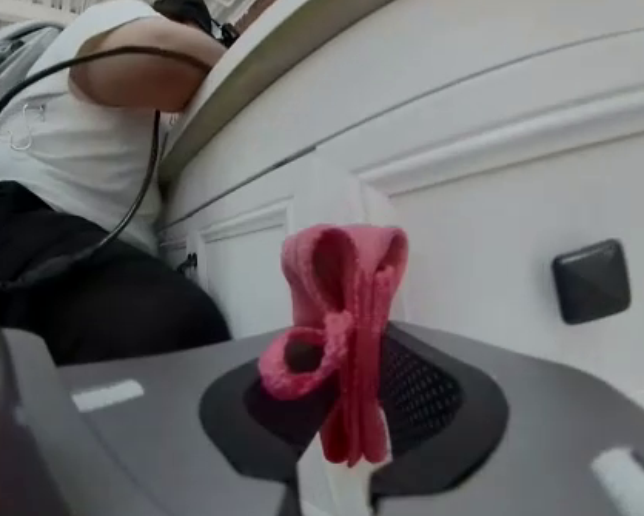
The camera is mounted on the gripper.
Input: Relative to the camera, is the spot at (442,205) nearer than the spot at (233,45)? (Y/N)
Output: Y
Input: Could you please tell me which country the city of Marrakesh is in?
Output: Morocco
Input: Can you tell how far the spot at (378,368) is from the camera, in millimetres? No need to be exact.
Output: 103 mm
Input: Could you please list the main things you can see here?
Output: Pink folded fabric, gripper, white cabinets, black knob, counter, person, black cable
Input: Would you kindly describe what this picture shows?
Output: A grey and black gripper holds a folded piece of pink fabric in front of white cabinets, while a person in a white T-shirt and black bottoms leans against the counter.
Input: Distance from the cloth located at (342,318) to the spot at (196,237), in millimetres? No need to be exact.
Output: 317 mm
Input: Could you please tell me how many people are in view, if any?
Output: One
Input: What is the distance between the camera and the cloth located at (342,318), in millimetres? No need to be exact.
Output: 91 mm
